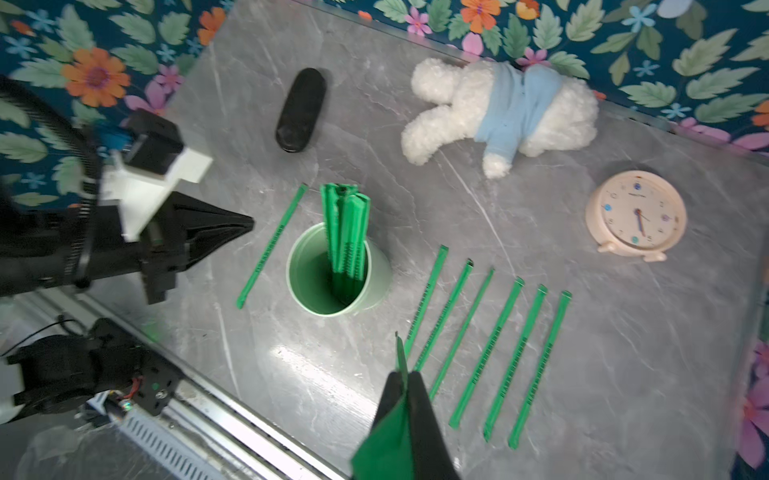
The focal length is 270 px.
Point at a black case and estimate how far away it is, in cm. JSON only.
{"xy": [300, 110], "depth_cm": 51.1}
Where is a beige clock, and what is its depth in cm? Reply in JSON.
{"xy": [637, 216], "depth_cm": 41.3}
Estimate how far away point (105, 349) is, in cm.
43.8
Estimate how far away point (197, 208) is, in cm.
26.9
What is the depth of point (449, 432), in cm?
40.6
